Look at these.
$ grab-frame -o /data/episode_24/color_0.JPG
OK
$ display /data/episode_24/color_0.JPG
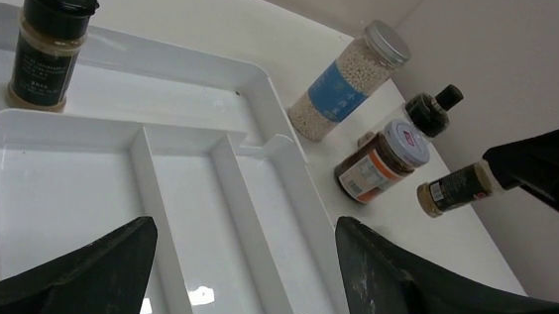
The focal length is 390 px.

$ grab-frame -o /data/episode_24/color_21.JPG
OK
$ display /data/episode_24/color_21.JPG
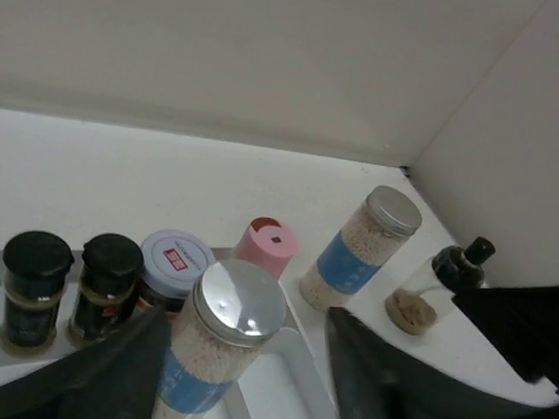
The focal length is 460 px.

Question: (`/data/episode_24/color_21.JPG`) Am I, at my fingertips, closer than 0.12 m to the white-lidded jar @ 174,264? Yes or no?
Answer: no

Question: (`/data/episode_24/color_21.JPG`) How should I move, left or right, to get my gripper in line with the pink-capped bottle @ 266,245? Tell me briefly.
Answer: Right, judging by the image.

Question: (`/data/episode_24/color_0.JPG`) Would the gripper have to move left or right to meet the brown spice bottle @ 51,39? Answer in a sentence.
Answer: I'm going with left.

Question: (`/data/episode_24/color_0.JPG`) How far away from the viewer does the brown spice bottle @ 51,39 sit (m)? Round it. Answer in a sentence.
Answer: I'd say 0.24 m.

